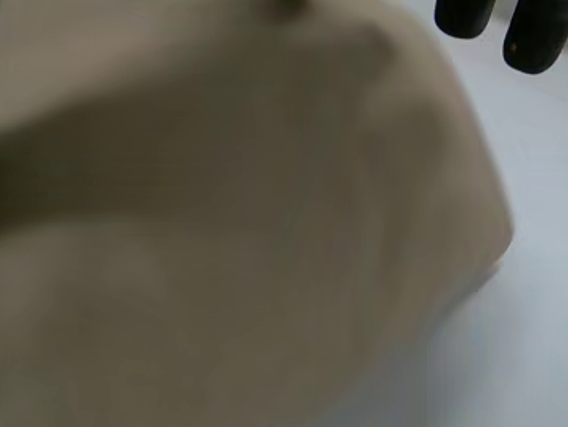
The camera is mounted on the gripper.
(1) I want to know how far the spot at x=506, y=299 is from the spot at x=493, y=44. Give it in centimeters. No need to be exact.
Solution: 40 centimeters
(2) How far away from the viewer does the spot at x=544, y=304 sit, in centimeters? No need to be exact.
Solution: 26 centimeters
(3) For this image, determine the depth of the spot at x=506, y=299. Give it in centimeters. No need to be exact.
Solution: 26 centimeters
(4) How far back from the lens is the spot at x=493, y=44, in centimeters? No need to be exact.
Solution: 59 centimeters
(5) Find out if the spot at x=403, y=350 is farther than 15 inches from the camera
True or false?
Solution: false
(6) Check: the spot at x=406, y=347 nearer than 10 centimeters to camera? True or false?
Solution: false
